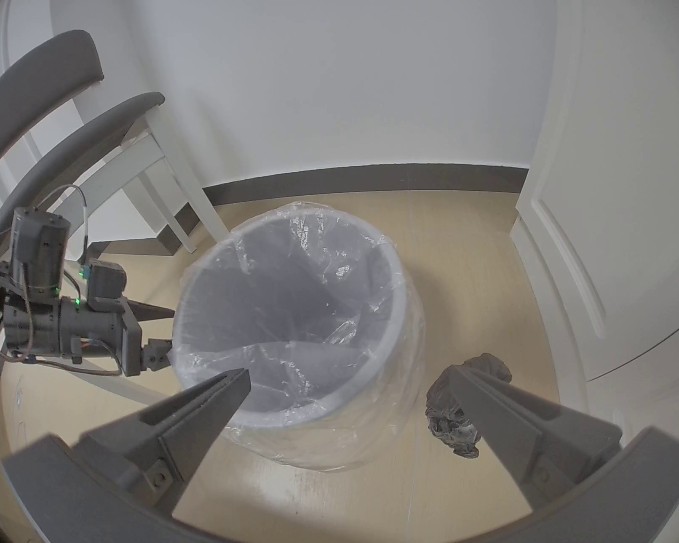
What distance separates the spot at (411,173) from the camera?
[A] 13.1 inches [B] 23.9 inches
[B] 23.9 inches
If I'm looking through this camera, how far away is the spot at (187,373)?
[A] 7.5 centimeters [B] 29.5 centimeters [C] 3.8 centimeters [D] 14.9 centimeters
[D] 14.9 centimeters
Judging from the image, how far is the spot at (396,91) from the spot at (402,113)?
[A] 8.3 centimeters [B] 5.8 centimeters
[B] 5.8 centimeters
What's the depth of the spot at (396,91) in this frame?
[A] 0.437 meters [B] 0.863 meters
[A] 0.437 meters
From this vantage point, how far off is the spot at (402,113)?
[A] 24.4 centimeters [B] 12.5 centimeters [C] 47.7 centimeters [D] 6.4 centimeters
[C] 47.7 centimeters
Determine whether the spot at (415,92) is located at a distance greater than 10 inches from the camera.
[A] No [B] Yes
[B] Yes
